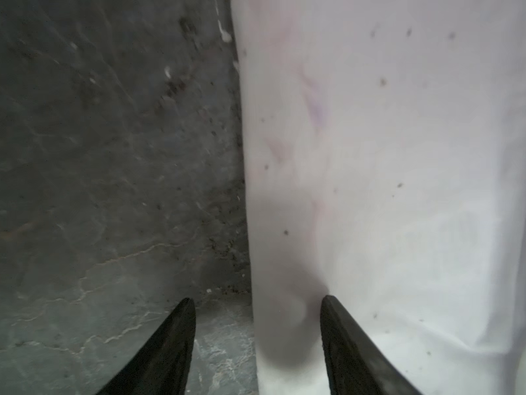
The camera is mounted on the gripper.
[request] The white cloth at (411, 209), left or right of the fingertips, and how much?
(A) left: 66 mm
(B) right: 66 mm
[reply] (B)
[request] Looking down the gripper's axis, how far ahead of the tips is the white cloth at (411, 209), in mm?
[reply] 18 mm
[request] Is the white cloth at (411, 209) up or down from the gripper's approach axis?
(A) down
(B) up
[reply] (B)
